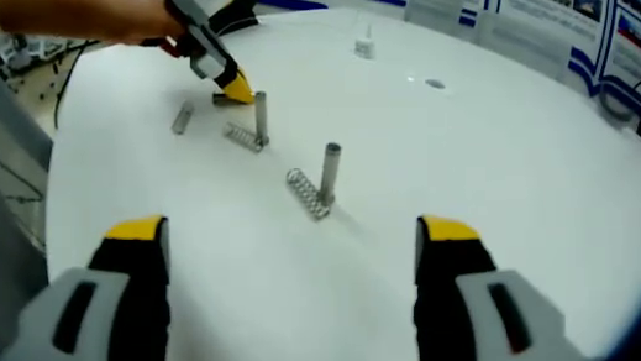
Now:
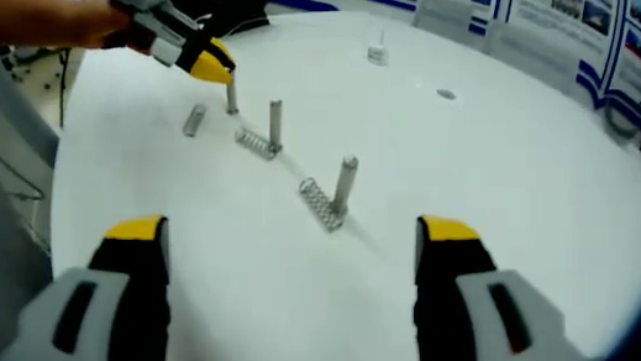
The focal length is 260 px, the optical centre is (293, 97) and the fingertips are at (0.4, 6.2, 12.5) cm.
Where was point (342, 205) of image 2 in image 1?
[329, 193]
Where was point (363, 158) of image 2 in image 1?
[348, 147]
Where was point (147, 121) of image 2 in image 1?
[138, 120]
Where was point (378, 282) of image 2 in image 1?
[369, 270]
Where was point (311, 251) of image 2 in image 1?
[301, 242]
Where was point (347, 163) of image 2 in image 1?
[329, 150]
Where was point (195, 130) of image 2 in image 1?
[184, 128]
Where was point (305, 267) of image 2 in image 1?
[294, 256]
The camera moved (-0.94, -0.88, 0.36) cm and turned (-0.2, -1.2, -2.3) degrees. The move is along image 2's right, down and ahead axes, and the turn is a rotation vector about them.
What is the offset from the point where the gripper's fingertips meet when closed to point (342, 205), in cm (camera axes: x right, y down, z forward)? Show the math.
Match in image 1: (329, 193)
Lens distortion: too large to triangulate
Estimated depth ≈ 19.5 cm
Right of the camera ≈ 4.0 cm
Down from the camera ≈ 8.7 cm
Offset = (right, down, depth) − fingertips = (4.0, 8.7, 19.5) − (0.4, 6.2, 12.5) = (3.6, 2.5, 7.0) cm
Would closing now pinch that exact spot? no
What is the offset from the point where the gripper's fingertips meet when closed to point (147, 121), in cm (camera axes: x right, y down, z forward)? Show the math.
Match in image 1: (138, 120)
Lens distortion: too large to triangulate
Estimated depth ≈ 29.7 cm
Right of the camera ≈ -18.7 cm
Down from the camera ≈ 3.1 cm
Offset = (right, down, depth) − fingertips = (-18.7, 3.1, 29.7) − (0.4, 6.2, 12.5) = (-19.1, -3.1, 17.2) cm
Would closing now pinch that exact spot? no
